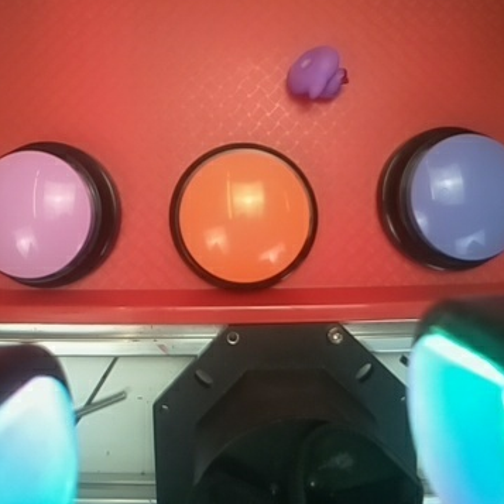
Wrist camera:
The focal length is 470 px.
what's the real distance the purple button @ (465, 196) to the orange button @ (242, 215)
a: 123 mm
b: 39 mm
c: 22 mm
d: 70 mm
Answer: a
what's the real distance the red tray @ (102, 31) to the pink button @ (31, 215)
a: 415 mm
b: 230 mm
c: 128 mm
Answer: c
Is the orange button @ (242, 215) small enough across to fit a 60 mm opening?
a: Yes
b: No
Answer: b
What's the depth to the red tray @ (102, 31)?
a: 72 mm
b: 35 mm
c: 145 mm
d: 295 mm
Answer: d
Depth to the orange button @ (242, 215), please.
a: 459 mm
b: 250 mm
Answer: b
